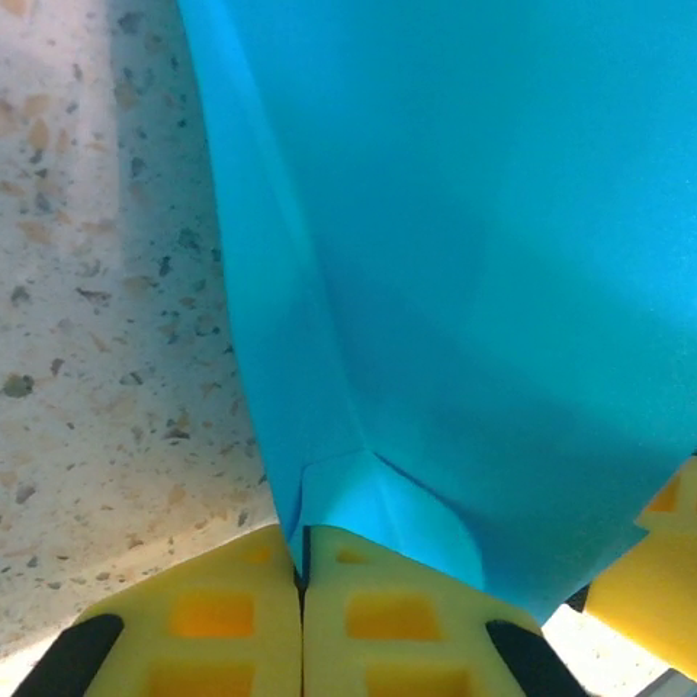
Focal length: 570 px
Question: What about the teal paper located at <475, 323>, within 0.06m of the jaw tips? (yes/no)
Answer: Yes

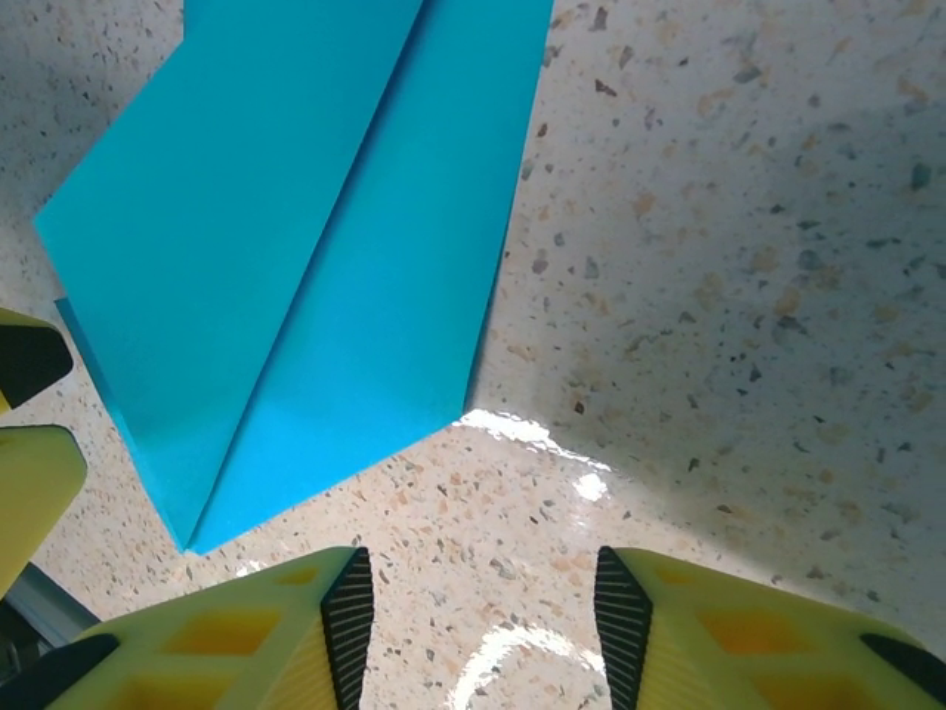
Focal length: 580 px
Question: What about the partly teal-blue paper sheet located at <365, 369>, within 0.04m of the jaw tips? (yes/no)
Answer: No

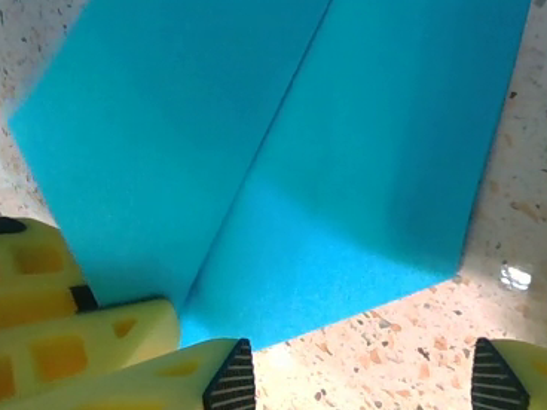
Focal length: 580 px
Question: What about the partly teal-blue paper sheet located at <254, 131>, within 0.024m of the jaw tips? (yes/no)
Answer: No

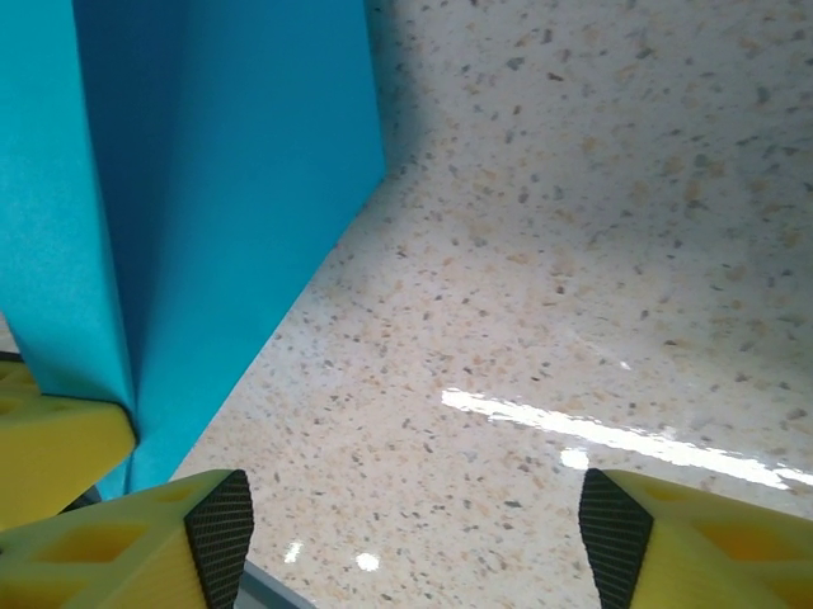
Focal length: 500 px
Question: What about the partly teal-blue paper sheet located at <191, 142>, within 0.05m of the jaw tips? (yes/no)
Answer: No

